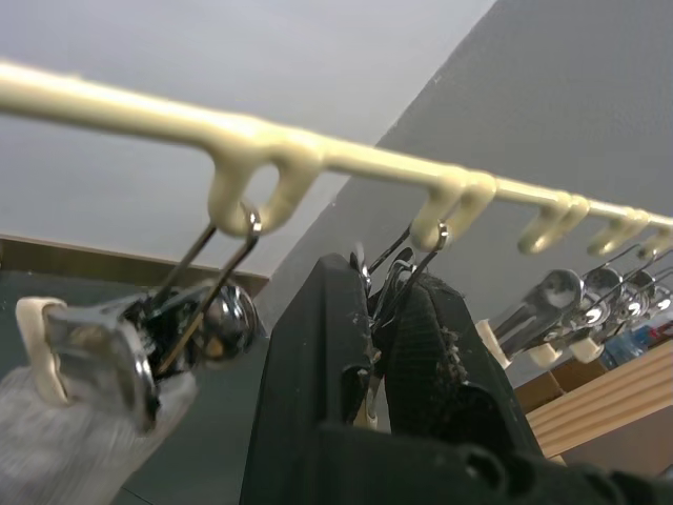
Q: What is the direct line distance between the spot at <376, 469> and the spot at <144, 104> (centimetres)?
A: The distance from the spot at <376, 469> to the spot at <144, 104> is 6.1 centimetres.
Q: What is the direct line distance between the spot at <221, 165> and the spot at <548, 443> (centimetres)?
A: The distance from the spot at <221, 165> to the spot at <548, 443> is 51.9 centimetres.
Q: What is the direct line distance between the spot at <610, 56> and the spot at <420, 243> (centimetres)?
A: The distance from the spot at <610, 56> to the spot at <420, 243> is 72.9 centimetres.
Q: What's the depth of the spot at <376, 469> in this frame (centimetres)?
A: Measured from the camera, the spot at <376, 469> is 5.0 centimetres away.
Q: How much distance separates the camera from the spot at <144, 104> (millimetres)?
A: The spot at <144, 104> sits 61 millimetres from the camera.
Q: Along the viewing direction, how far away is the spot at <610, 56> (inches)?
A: The spot at <610, 56> sits 24.5 inches from the camera.
